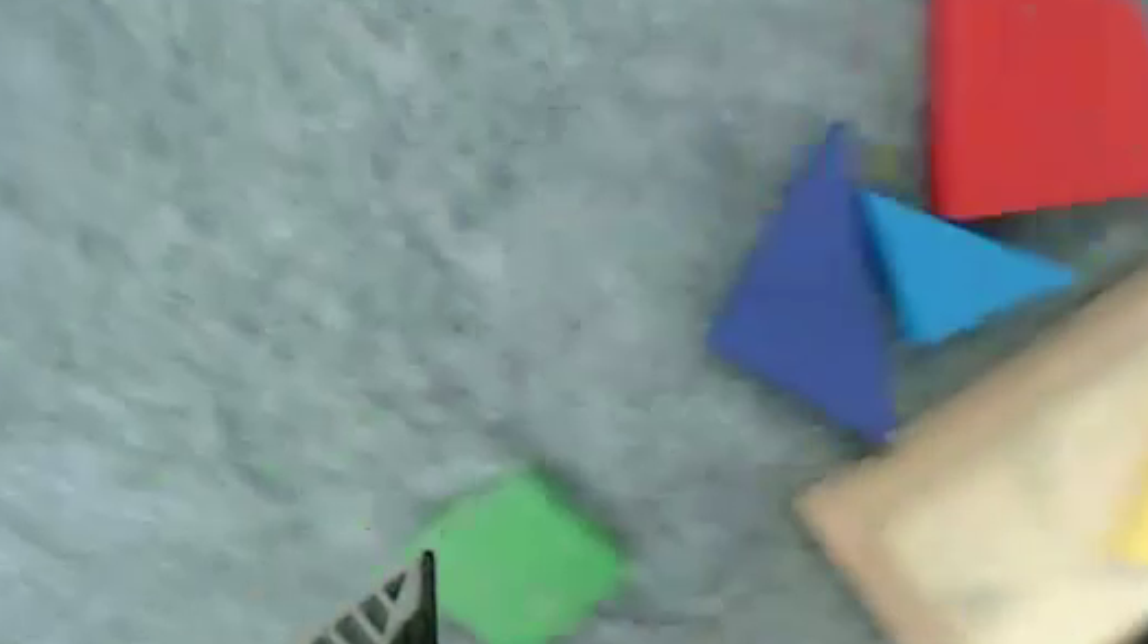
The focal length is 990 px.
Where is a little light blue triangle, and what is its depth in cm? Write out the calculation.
Location: (951, 272)
Edge pixels: (926, 342), (969, 232)
Span in pixels = √((969 − 926)² + (342 − 232)²) = 118 px
Real span ≈ 2.3 cm
Distance from the camera = focal length × real span / span in pixels = 990 × 2.3 / 118 = 19.3 cm
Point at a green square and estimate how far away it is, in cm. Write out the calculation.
Location: (520, 566)
Edge pixels: (453, 502), (577, 625)
Span in pixels = √((577 − 453)² + (625 − 502)²) = 175 px
Real span ≈ 3.9 cm
Distance from the camera = focal length × real span / span in pixels = 990 × 3.9 / 175 = 22.1 cm
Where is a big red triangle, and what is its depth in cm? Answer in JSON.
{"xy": [1050, 77], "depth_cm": 18.6}
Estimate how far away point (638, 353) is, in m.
0.208
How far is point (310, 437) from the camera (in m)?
0.209
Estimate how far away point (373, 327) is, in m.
0.201
